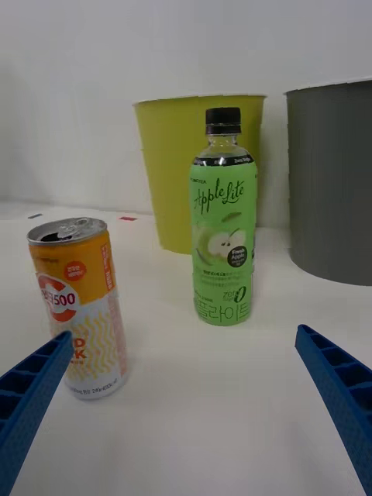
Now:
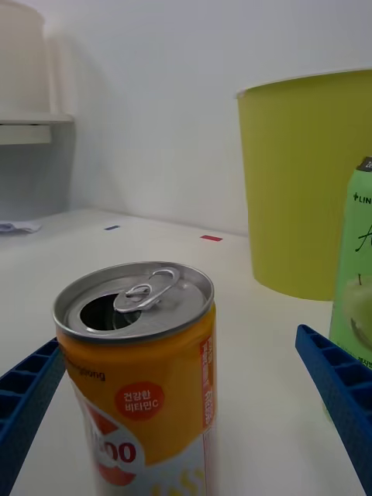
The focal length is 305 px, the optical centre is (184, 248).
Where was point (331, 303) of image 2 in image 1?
hidden
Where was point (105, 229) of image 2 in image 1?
[29, 217]
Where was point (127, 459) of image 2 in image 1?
[71, 302]
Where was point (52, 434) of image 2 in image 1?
[13, 352]
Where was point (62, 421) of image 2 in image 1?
[19, 344]
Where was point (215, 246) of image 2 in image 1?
[131, 225]
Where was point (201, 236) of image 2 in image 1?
[119, 218]
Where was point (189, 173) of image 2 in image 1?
[104, 164]
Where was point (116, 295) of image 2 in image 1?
[58, 231]
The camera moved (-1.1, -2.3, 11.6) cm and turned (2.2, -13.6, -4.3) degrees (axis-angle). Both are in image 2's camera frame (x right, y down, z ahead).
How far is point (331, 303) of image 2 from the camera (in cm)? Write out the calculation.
In image 1: hidden, so can't triangulate
Depth ~ 33.8 cm
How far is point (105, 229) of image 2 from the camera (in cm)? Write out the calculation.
In image 1: (29, 217)
Lens distortion: small
Without the rotation = (29, 217) rotated by (-2.2, 13.6, 4.3) degrees = (114, 223)
Disparity in x = 114 - 105 = 9 px, too small to triangulate
Depth ~ 69.6 cm
